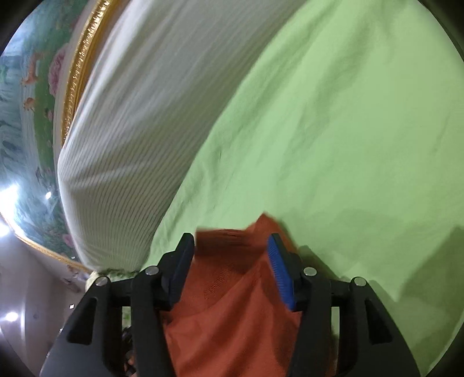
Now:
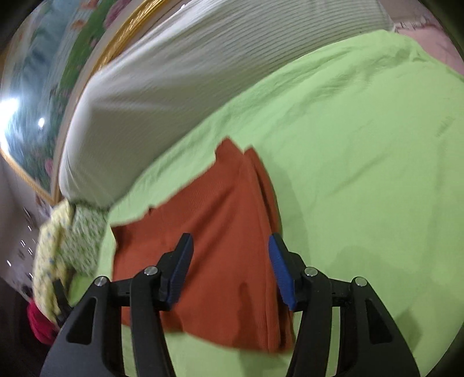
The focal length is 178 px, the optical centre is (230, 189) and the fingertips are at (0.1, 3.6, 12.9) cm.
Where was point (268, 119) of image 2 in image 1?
[274, 137]
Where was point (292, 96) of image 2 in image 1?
[293, 91]
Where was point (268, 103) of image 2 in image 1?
[263, 113]
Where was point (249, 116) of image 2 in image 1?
[246, 141]
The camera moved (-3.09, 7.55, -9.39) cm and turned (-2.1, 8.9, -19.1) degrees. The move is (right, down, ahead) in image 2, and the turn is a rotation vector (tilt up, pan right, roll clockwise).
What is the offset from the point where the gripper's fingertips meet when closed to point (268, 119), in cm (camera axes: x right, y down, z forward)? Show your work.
Match in image 1: (274, 137)
Lens distortion: too large to triangulate
Depth by eye ~ 28.0 cm
Right of the camera ~ 6.4 cm
Down from the camera ~ -11.9 cm
From the fingertips = (right, down, depth) - fingertips = (6.4, -11.9, 28.0) - (0.1, 3.6, 12.9) = (6.3, -15.5, 15.1) cm
Is that point where the fingertips would close? no
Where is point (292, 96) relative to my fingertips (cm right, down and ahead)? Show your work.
Match in image 1: (293, 91)
Lens distortion: too large to triangulate
Depth by eye ~ 26.2 cm
Right of the camera ~ 10.6 cm
Down from the camera ~ -16.2 cm
From the fingertips = (right, down, depth) - fingertips = (10.6, -16.2, 26.2) - (0.1, 3.6, 12.9) = (10.5, -19.8, 13.3) cm
Is that point where the fingertips would close? no
